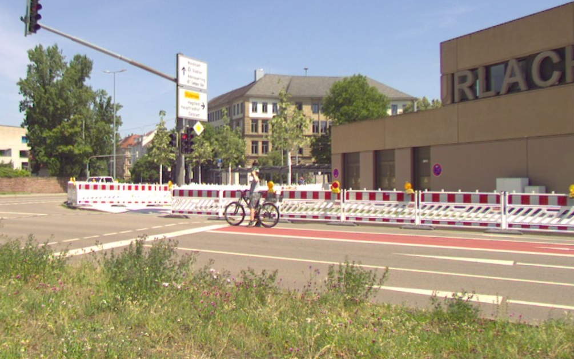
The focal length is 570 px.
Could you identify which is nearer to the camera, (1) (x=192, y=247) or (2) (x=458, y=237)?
(1) (x=192, y=247)

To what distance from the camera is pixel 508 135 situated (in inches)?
989

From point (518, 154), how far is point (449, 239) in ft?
40.1

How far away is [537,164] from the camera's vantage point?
24.0 m

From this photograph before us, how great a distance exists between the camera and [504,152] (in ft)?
83.1

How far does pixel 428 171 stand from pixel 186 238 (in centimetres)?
1837

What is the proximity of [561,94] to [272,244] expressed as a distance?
1510cm

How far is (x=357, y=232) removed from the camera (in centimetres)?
1597

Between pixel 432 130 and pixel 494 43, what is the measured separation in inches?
190

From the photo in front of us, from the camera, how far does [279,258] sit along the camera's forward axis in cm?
1064

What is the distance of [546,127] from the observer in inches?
931

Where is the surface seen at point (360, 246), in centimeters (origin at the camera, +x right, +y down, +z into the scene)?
(149, 137, 1266)

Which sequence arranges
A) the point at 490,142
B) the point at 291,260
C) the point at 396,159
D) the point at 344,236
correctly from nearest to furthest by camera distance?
the point at 291,260 < the point at 344,236 < the point at 490,142 < the point at 396,159

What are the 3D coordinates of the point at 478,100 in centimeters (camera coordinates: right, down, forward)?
(805, -335, 2667)

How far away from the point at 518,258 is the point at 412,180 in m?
19.2

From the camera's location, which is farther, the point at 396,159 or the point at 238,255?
the point at 396,159

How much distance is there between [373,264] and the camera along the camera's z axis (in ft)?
33.7

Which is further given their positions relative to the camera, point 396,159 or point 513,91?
point 396,159

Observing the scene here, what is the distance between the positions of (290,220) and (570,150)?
10812 millimetres

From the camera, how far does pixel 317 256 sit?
36.3 ft

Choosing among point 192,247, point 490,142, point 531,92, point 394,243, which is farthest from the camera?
point 490,142

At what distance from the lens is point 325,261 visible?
414 inches

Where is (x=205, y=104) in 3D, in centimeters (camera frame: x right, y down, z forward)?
(-333, -295, 2287)
